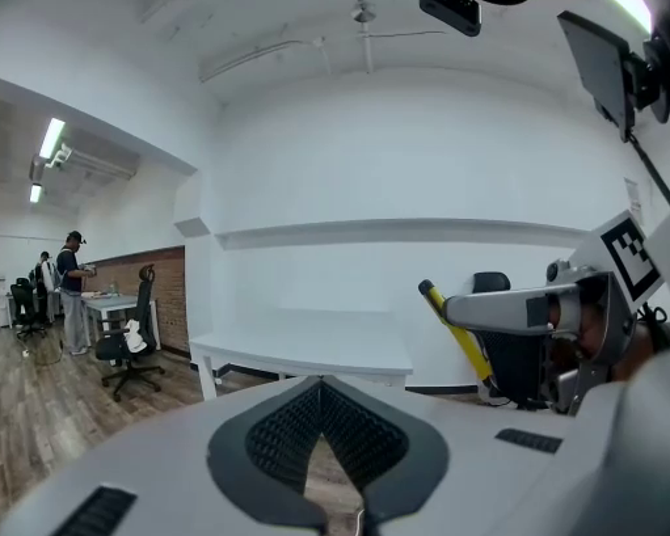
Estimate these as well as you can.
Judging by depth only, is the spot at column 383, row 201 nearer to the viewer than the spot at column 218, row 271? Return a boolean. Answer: true
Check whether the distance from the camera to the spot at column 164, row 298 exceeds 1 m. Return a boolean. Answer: true
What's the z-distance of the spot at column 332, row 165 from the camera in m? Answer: 1.51 m
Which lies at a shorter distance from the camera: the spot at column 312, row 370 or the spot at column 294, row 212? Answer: the spot at column 312, row 370
